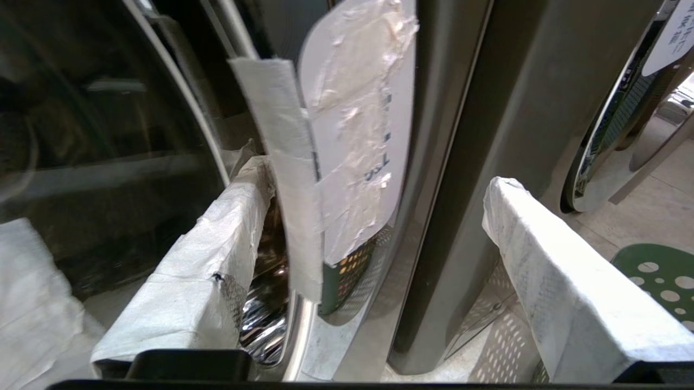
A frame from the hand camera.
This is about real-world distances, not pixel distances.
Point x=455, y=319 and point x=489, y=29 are 0.408 m apart.
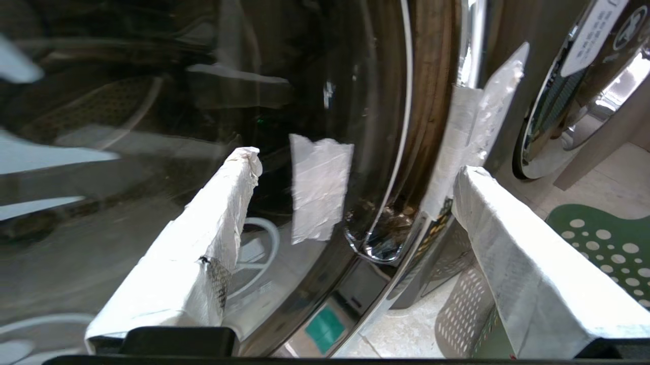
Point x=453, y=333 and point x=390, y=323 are 0.133 m apart.
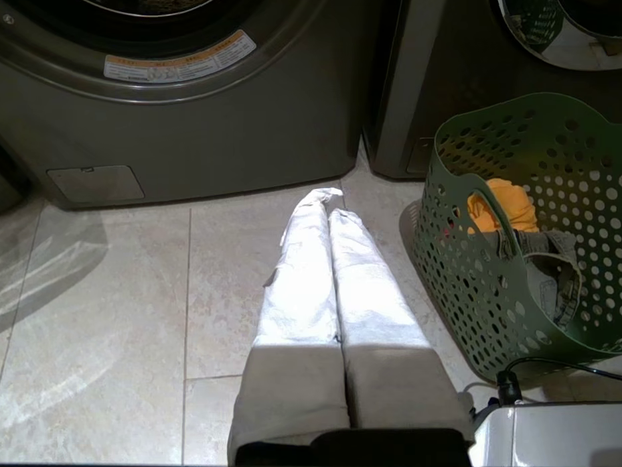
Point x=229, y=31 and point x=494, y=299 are 0.550 m apart.
